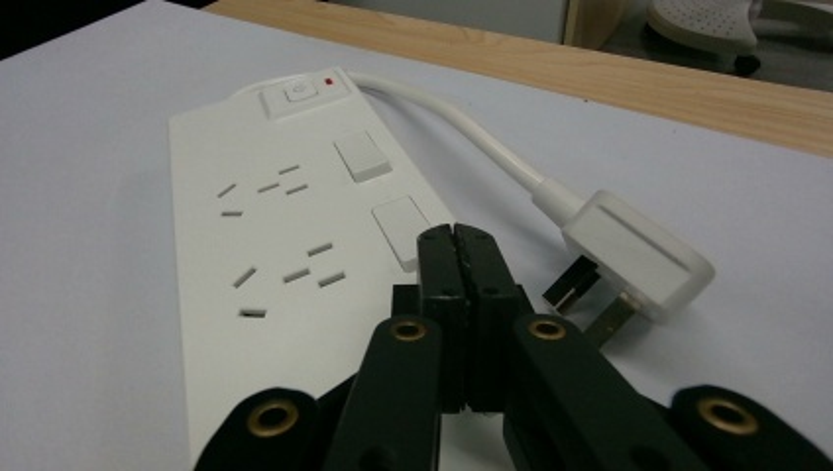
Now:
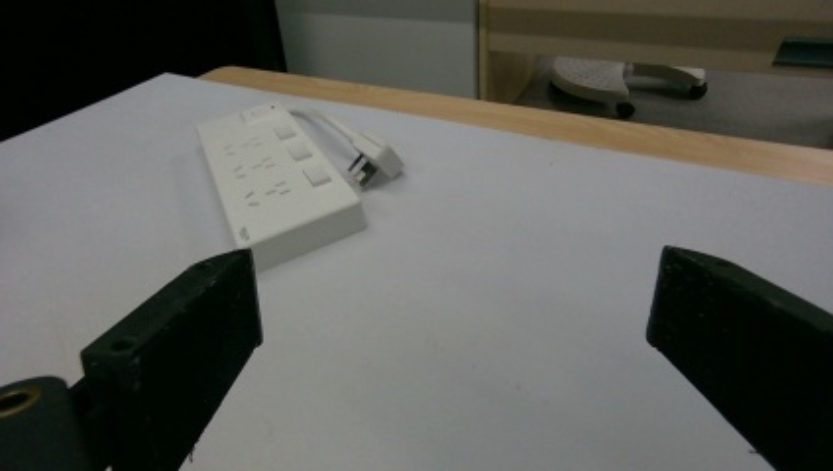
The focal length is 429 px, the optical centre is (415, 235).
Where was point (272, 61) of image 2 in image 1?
out of view
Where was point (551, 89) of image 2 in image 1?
[646, 33]
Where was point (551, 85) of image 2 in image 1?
[646, 28]
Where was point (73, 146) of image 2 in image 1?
out of view
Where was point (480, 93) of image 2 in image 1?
[565, 37]
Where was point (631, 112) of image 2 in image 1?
[755, 68]
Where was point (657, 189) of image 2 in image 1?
out of view
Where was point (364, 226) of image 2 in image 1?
out of view
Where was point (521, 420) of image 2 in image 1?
out of view
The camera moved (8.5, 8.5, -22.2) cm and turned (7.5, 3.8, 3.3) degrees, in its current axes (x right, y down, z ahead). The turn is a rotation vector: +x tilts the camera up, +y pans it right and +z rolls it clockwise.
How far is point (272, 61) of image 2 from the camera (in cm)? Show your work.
In image 1: out of view, so can't triangulate
Depth ≈ 147.3 cm
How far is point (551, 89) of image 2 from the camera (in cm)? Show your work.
In image 1: (646, 33)
Lens distortion: small
With the camera's turn undone = (646, 33) rotated by (-7.5, -3.8, -3.3) degrees = (591, 92)
Shift in x = 591 − 551 = 40 px
Pixels from centre = 591 − 415 = 176 px
Depth = (focal length × move right − pixels from centre × move ahead) ÷ shift = (429 × 8.5 − 176 × (-22.2)) ÷ 40 = (3646.5 − (-3907.2)) ÷ 40 = 7553.7 ÷ 40 = 188.8 cm
